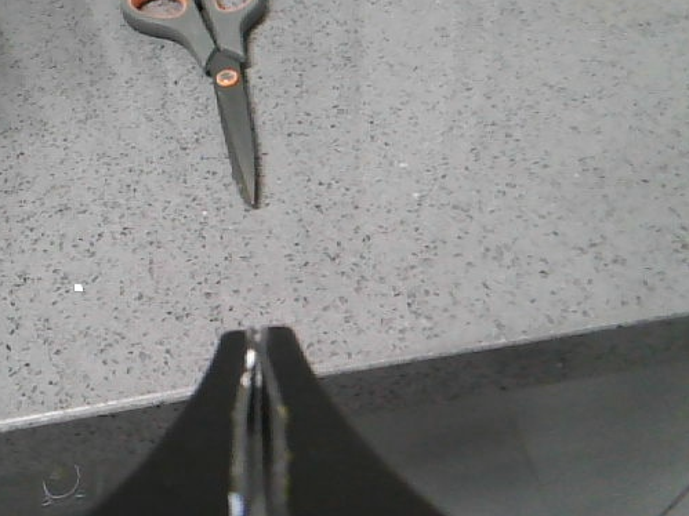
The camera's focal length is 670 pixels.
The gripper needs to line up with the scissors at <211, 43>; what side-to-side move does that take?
Left by 2.0 cm.
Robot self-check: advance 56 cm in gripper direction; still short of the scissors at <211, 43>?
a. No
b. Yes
a.
